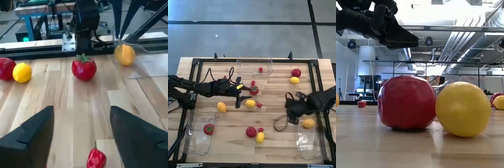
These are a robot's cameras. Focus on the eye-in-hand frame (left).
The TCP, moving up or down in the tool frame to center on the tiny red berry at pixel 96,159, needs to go 0.131 m down.
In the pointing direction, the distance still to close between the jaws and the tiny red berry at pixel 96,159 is 0.088 m.
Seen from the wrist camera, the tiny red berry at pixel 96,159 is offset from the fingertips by 0.030 m to the right.
